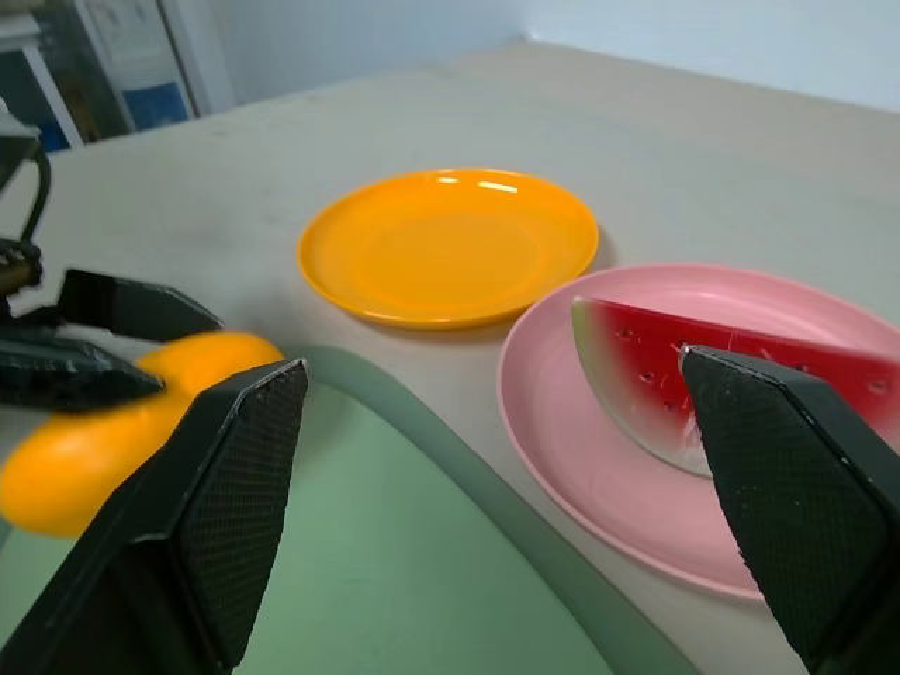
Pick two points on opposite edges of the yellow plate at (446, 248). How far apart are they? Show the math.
Actual size ≈ 19.3 cm
Edges: (301, 267), (598, 230)
Size in pixels = √((598 - 301)² + (267 - 230)²) = 299 px
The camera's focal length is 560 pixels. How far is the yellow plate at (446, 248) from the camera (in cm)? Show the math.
Depth = focal length · actual size / size in pixels = 560 · 19.3 / 299 = 36.1 cm
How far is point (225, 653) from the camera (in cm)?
6.7
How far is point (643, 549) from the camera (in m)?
0.198
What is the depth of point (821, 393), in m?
0.074
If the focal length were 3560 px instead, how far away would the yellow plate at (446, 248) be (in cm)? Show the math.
Depth = focal length · actual size / size in pixels = 3560 · 19.3 / 299 = 229.8 cm
